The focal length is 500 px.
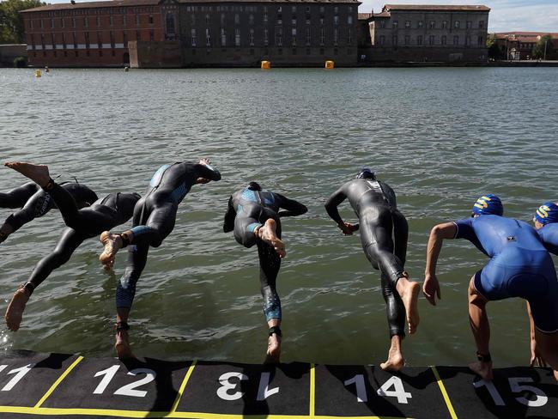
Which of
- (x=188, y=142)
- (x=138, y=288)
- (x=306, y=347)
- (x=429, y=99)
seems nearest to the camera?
(x=306, y=347)

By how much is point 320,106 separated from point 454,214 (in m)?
23.1

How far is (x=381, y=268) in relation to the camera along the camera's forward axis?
526 centimetres

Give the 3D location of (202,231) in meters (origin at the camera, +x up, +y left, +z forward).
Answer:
(-0.44, 1.53, 9.91)

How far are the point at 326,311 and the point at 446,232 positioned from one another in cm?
236

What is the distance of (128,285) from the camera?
18.9 feet

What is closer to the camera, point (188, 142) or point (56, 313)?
point (56, 313)

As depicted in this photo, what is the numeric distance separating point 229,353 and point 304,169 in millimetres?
9261

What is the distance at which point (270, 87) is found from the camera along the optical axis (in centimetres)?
5094

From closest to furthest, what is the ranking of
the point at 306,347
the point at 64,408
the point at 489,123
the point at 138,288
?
1. the point at 64,408
2. the point at 306,347
3. the point at 138,288
4. the point at 489,123

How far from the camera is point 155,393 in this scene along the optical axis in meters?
4.82

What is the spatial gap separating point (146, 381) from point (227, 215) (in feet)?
8.49

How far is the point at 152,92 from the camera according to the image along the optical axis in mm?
44594

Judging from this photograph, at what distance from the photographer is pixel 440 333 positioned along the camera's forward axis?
6.23 m

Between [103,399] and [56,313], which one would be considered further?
[56,313]

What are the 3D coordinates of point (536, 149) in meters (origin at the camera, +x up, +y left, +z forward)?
(2.05, -8.86, 17.05)

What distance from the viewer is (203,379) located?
5.07m

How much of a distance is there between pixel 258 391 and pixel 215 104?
30.4 m

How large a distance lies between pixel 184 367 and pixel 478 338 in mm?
3037

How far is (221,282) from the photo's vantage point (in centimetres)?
767

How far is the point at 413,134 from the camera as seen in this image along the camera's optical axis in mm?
20469

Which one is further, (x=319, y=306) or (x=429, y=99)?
(x=429, y=99)

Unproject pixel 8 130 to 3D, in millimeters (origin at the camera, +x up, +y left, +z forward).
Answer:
(3459, 11799, 21625)
